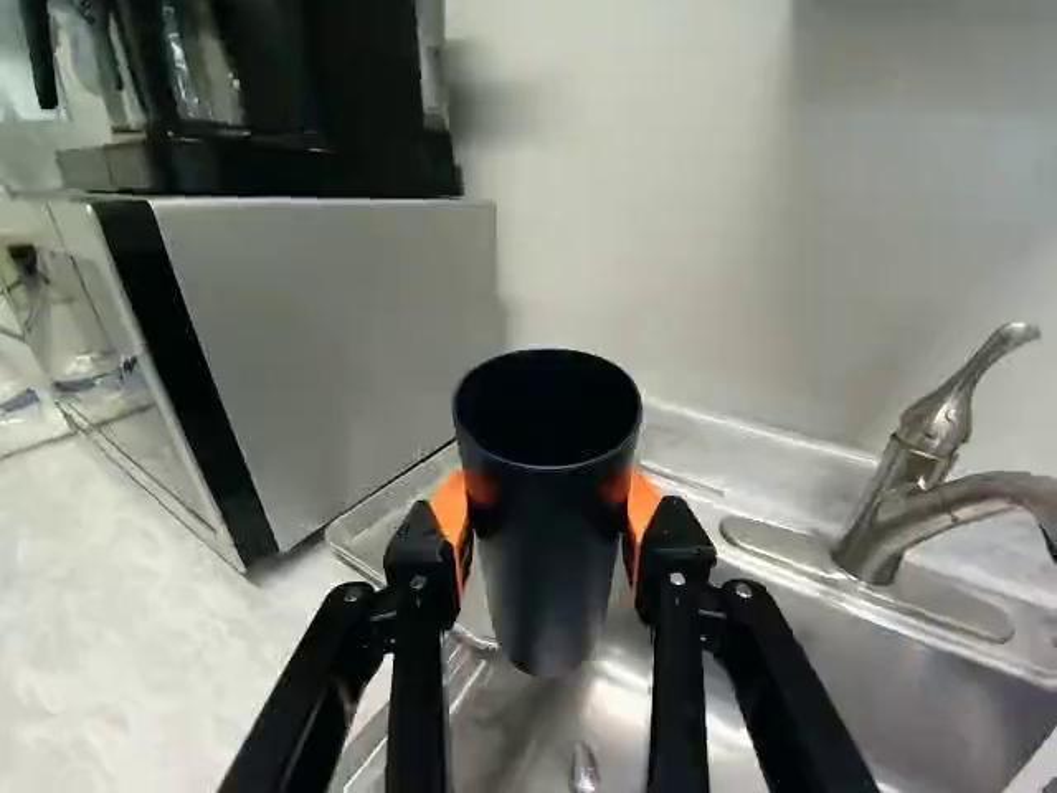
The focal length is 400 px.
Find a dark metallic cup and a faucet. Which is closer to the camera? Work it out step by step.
Dark metallic cup: at (549, 420), depth: about 17.1 cm
Faucet: at (909, 504), depth: about 32.3 cm
Compare the depths: 17.1 < 32.3
Closer to the camera: dark metallic cup
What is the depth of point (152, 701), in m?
0.274
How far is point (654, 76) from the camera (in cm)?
41.1
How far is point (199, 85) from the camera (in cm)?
34.0
